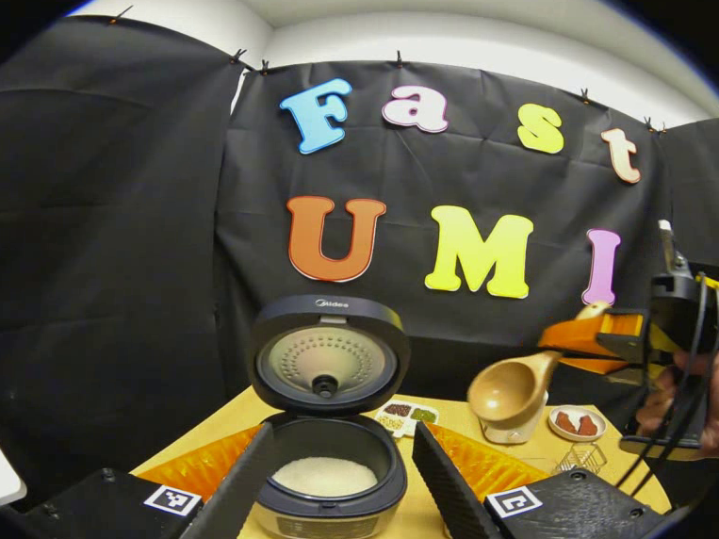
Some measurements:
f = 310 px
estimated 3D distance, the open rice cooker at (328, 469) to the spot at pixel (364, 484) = 0.07 m
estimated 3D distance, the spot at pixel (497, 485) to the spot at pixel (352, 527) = 0.29 m
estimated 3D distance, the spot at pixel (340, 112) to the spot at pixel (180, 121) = 0.52 m
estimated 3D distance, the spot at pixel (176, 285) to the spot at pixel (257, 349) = 0.63 m
